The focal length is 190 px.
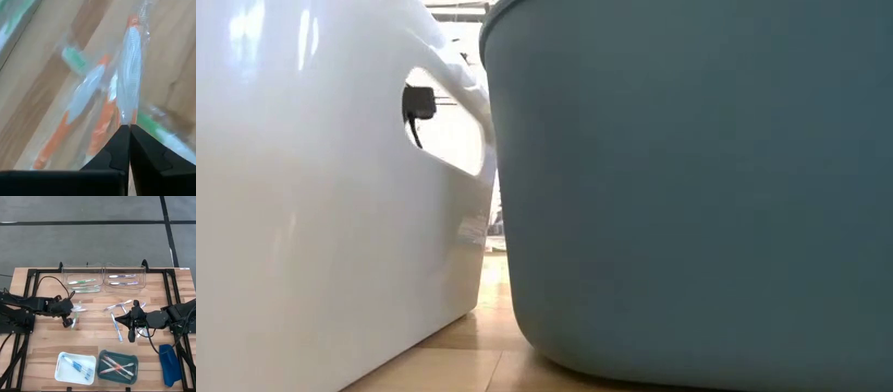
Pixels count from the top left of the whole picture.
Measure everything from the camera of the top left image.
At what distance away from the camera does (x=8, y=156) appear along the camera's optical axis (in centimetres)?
18.0

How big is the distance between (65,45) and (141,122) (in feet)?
0.366

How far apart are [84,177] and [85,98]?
0.149 meters

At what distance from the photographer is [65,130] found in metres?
0.177

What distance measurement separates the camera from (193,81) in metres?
0.170

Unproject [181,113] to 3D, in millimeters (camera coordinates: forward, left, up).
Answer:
(166, -78, -14)

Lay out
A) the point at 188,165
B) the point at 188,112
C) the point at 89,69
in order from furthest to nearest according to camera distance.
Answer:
the point at 89,69 > the point at 188,112 > the point at 188,165

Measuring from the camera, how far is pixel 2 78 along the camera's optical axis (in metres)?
0.199

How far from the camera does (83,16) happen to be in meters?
0.203

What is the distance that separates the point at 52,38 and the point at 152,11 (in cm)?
11.1

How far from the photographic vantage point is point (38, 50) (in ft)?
0.657

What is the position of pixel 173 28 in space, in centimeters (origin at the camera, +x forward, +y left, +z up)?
(18.5, -7.8, 7.2)

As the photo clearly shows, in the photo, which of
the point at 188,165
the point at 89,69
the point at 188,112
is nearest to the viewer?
the point at 188,165

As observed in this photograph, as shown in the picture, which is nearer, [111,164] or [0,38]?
[111,164]

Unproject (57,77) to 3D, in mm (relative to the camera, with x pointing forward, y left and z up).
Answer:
(191, 40, 20)

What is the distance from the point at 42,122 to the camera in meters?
0.183

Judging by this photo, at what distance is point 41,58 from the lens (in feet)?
0.650

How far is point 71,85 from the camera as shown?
187 mm

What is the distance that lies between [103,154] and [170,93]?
126mm

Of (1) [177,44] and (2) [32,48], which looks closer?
(1) [177,44]

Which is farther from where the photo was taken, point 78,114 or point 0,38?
point 0,38

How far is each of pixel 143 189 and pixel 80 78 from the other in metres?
0.132

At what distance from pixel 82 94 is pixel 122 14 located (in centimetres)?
9.6
